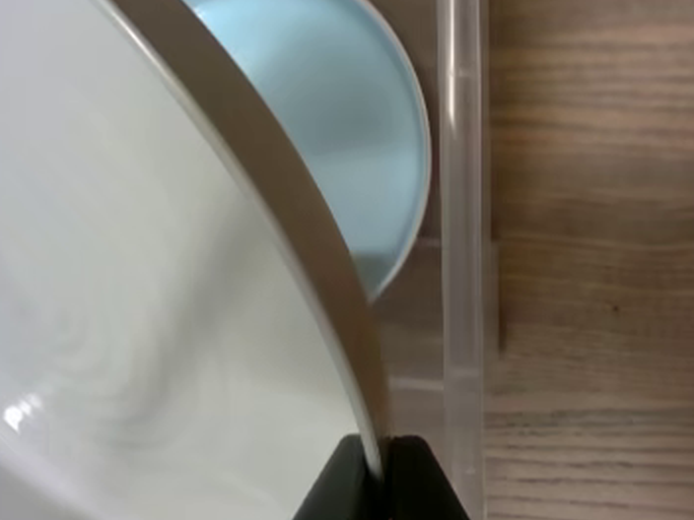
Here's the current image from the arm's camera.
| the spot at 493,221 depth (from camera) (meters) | 0.299 |
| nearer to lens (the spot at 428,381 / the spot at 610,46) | spot at 610,46 |
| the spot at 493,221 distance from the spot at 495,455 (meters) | 0.117 |
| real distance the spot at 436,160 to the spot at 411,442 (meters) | 0.230 |
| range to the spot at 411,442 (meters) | 0.089 |
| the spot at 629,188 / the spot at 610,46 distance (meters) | 0.062 |
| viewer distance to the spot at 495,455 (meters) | 0.317 |
